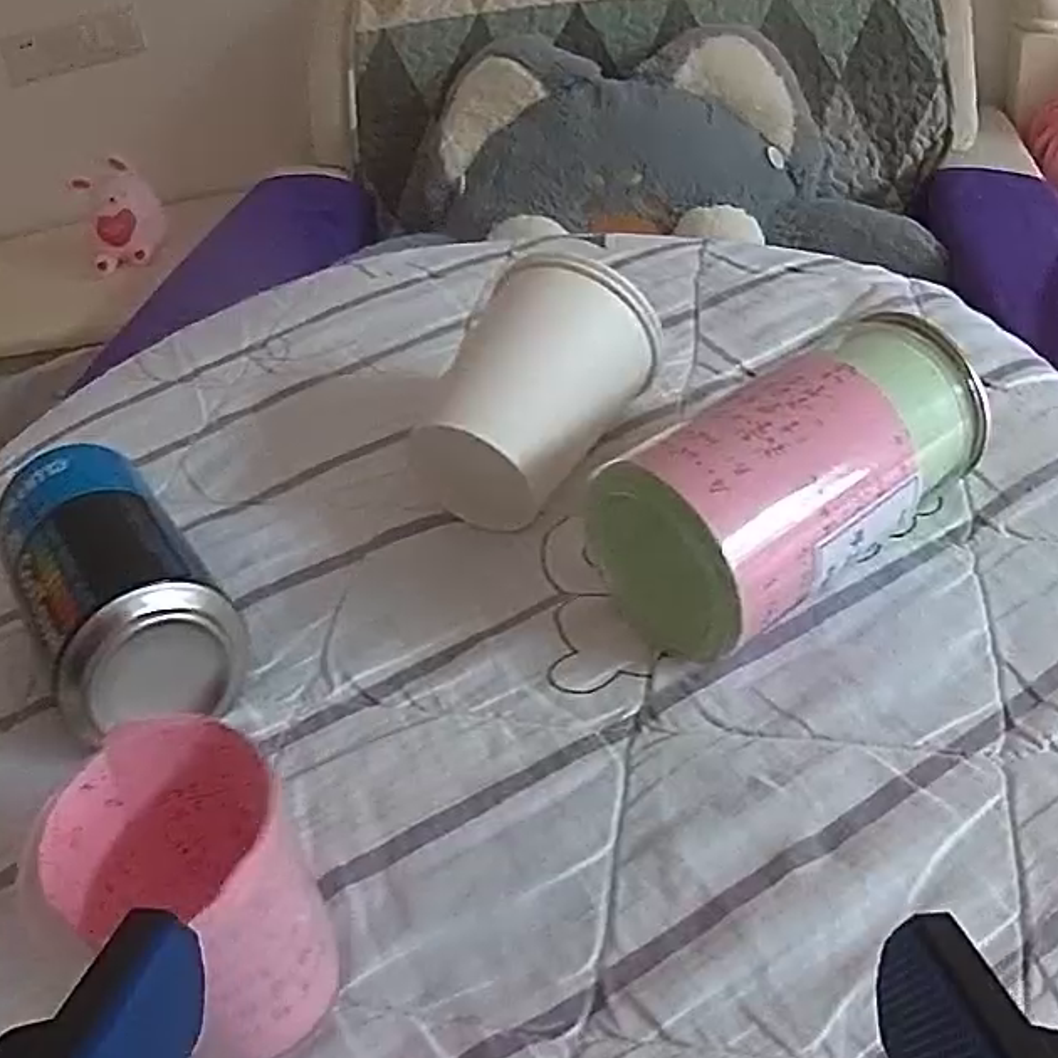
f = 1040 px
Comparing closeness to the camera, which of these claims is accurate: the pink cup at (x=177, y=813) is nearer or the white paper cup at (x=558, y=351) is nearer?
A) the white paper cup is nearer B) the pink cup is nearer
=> B
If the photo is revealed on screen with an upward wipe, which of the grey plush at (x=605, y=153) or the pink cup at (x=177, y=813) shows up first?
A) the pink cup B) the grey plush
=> A
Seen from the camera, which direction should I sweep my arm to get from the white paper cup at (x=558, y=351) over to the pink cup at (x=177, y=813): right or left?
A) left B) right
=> A
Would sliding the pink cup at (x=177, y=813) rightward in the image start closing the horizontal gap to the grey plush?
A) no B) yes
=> B
